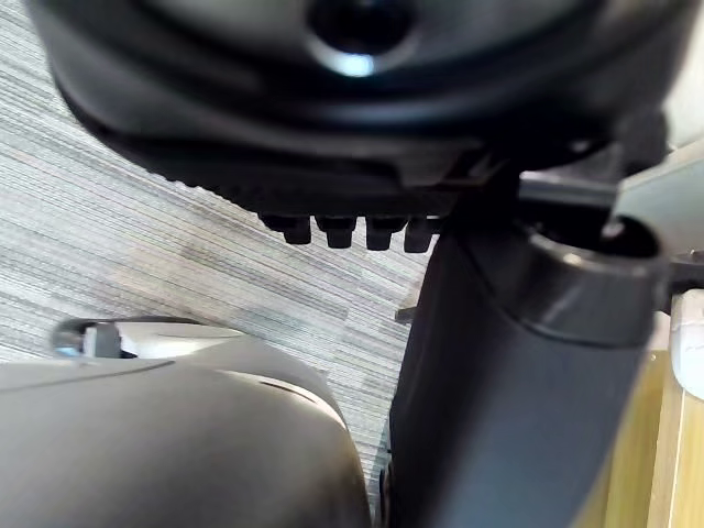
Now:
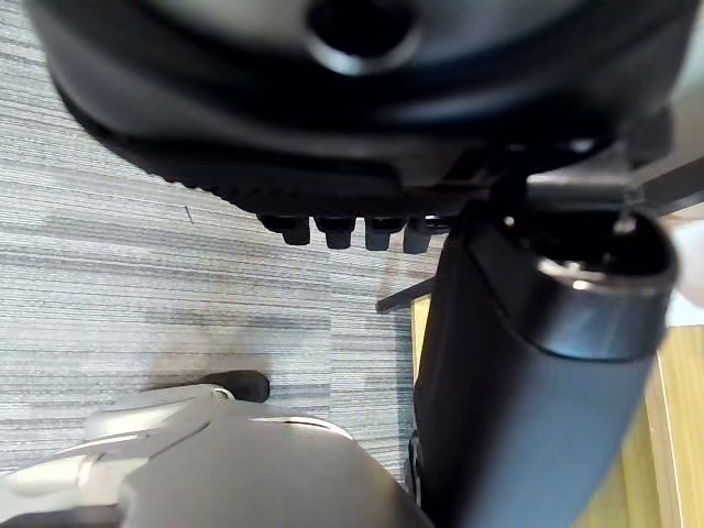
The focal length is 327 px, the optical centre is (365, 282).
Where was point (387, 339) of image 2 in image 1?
[397, 349]
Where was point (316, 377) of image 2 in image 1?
[317, 361]
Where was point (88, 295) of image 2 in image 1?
[142, 214]
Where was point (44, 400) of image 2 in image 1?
[69, 295]
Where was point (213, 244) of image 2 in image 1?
hidden
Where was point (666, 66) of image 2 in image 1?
on the gripper
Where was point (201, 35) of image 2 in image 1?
on the gripper
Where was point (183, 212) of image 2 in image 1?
hidden
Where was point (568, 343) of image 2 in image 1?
moved
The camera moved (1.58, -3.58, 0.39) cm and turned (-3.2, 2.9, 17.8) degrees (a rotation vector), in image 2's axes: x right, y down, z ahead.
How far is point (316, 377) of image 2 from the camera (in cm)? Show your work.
Match in image 1: (317, 361)
Lens distortion: small
Corrected for the turn = (317, 361) rotated by (3.2, -2.9, -17.8) degrees = (325, 356)
Parallax in y = 356 − 377 = -21 px
Pixels from centre = 356 − 282 = 74 px
Depth = (focal length × move down − pixels from centre × move ahead) ÷ parallax = (327 × (-3.58) − 74 × 0.39) ÷ (-21) = (-1170.66 − 28.86) ÷ (-21) = -1199.52 ÷ (-21) = 57.1 cm
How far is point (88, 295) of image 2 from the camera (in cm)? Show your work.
Match in image 1: (142, 214)
Lens distortion: small
Corrected for the turn = (142, 214) rotated by (3.2, -2.9, -17.8) degrees = (102, 270)
Parallax in y = 270 − 295 = -25 px
Pixels from centre = 270 − 282 = -12 px
Depth = (focal length × move down − pixels from centre × move ahead) ÷ parallax = (327 × (-3.58) − (-12) × 0.39) ÷ (-25) = (-1170.66 − (-4.68)) ÷ (-25) = -1165.98 ÷ (-25) = 46.6 cm
